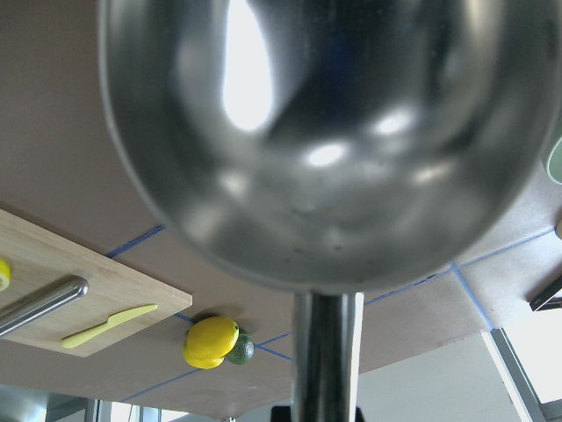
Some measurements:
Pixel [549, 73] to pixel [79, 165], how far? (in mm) around 370 mm
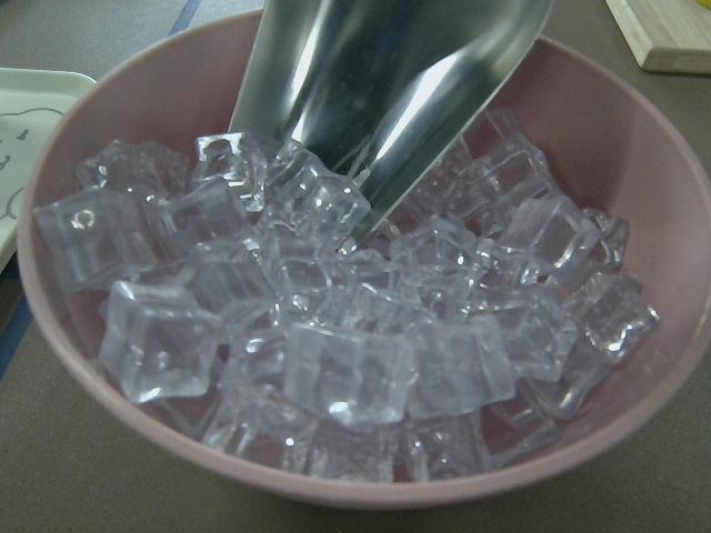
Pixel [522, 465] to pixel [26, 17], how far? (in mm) around 469 mm
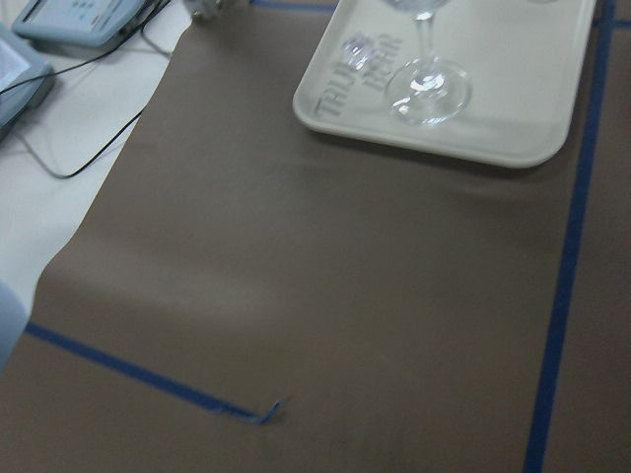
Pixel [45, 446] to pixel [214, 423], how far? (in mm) around 142 mm
